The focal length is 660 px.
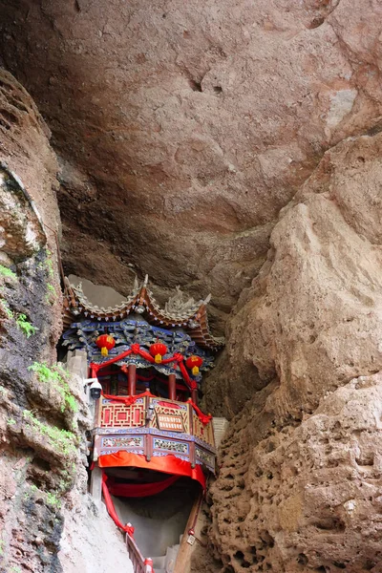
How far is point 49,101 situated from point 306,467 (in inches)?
301

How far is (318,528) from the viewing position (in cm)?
761

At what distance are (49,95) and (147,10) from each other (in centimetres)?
229

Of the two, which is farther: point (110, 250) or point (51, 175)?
point (110, 250)

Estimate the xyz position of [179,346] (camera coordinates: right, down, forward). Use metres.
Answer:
(-0.20, 1.02, 11.37)

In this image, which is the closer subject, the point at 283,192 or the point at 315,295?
the point at 315,295

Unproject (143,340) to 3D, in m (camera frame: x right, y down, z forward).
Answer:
(-0.79, 0.91, 11.16)

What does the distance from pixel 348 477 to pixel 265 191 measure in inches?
233

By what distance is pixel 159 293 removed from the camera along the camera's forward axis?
1310cm

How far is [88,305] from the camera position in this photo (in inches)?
431

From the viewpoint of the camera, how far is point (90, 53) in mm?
11094

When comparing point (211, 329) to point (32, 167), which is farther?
point (211, 329)

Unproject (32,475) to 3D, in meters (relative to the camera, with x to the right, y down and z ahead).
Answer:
(-1.59, 1.90, 6.69)

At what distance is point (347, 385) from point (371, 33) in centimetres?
589

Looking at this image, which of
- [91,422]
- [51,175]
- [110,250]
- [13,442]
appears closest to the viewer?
[13,442]

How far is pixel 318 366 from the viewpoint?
8.74 metres

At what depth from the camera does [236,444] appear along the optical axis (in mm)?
10297

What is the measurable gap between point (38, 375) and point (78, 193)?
6.06 metres

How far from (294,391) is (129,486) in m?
3.13

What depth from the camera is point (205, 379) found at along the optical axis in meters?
11.8

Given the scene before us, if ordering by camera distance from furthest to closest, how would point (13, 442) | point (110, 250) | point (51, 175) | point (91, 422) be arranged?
point (110, 250)
point (51, 175)
point (91, 422)
point (13, 442)

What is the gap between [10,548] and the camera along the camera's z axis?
6.07 metres

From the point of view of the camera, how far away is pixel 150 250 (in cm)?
1281
